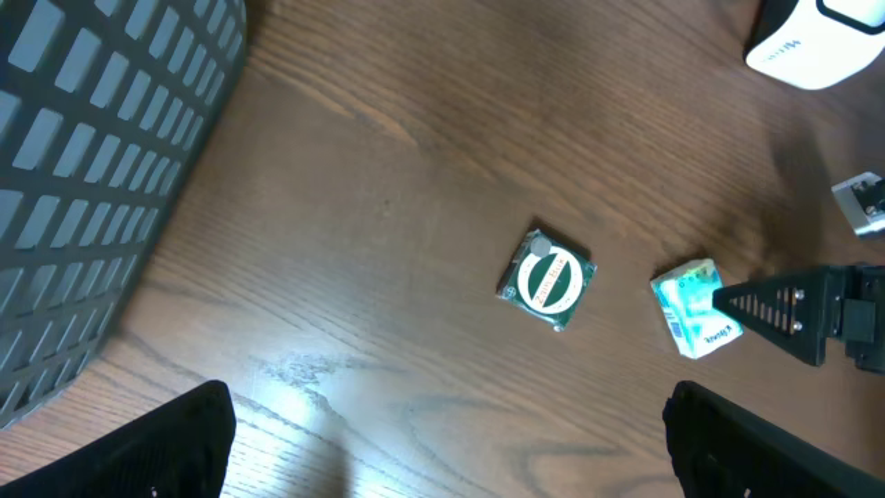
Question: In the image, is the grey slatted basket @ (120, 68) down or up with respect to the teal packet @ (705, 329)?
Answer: Up

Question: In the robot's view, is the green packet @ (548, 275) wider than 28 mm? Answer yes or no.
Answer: Yes

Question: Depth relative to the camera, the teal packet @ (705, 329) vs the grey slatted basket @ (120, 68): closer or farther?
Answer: Farther

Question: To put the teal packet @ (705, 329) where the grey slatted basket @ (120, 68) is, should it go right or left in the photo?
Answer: Left

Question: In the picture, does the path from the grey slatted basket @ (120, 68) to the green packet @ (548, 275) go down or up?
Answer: Down

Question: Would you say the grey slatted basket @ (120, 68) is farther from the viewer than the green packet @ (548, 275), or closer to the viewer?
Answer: Closer

